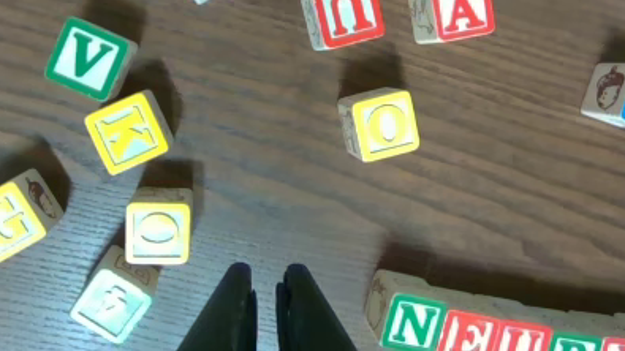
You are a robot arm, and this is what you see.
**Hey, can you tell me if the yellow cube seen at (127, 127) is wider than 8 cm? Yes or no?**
No

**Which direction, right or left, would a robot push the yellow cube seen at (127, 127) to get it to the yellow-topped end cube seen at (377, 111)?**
right

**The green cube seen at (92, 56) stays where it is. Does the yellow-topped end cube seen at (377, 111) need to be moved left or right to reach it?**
left

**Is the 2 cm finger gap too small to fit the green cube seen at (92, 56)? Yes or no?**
Yes

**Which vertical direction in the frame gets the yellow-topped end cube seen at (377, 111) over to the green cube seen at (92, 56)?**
up

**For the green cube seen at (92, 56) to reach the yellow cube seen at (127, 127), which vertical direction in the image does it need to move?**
down

